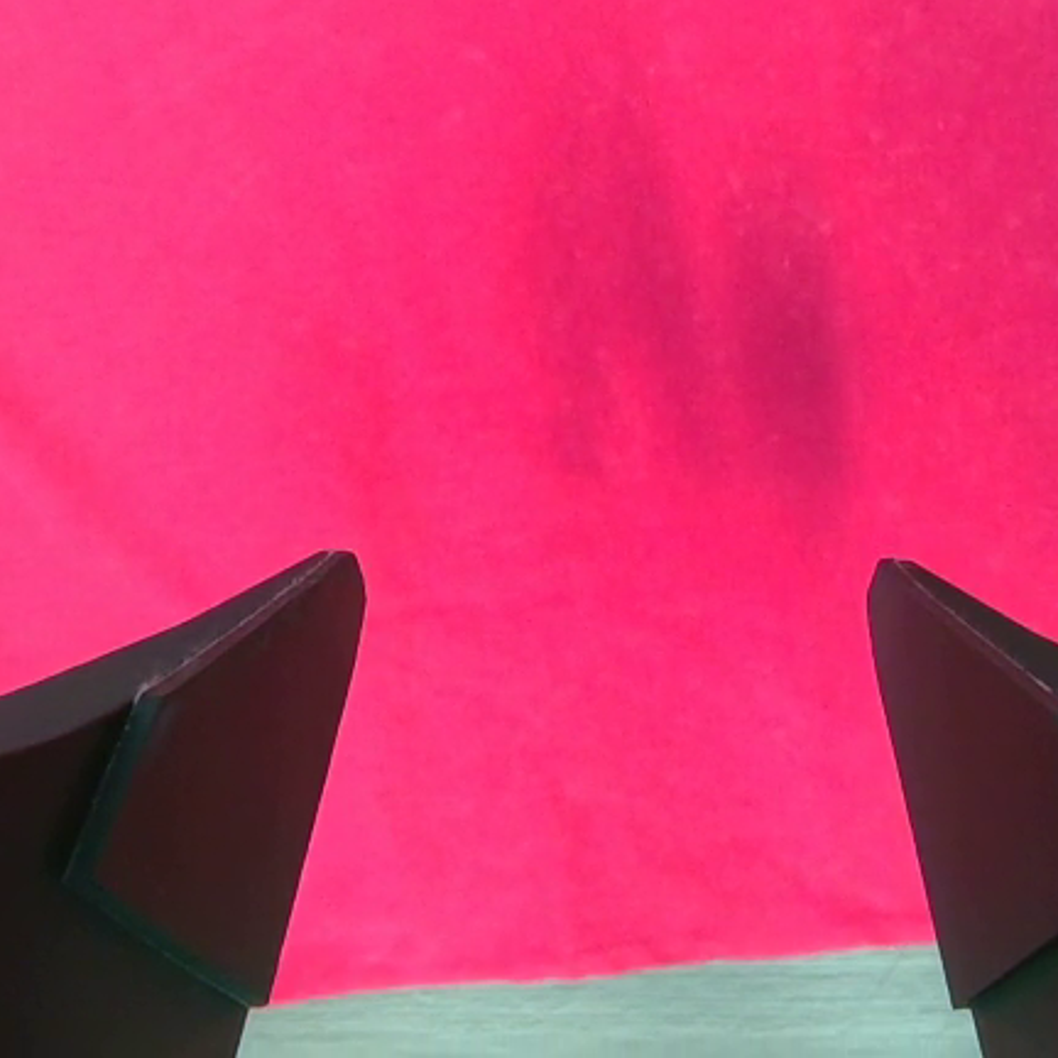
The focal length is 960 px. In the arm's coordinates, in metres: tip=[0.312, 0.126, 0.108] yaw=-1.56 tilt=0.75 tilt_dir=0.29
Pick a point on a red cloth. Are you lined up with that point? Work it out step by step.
Red cloth: pixel (635, 260)
Spot straight below the gripper: (711, 480)
Offset right in the image ≈ -0.019 m
Offset up in the image ≈ 0.054 m
Image right, in the arm's axes = (cos(yaw), sin(yaw)) = (cos(-1.56), sin(-1.56)) = (0.011, -1.000)
Image up, in the arm's axes = (-sin(yaw), cos(yaw)) = (1.000, 0.011)
Move = offset right × image right + offset up × image up = -0.019 × (0.011, -1.000) + 0.054 × (1.000, 0.011) = (0.054, 0.020) m
Target = tip + move = (0.312, 0.126) + (0.054, 0.020) = (0.366, 0.146) m
Distance to move = √(0.054² + 0.020²) = 0.058 m
Lined up (within 0.02 m)? 0.058 ≥ 0.02, so no
